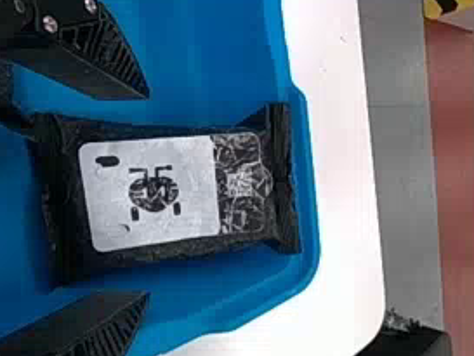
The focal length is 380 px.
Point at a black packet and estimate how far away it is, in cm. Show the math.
Location: (162, 193)
Opposite edges: (44, 200), (292, 181)
Apparent size = sqrt((292 - 44)^2 + (200 - 181)^2) = 249 px
Actual size: about 12.3 cm
Distance = focal length * actual size / apparent size = 380 * 12.3 / 249 = 18.8 cm
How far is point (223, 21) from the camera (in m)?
0.23
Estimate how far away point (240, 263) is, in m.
0.24
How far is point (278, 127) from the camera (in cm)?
19.4
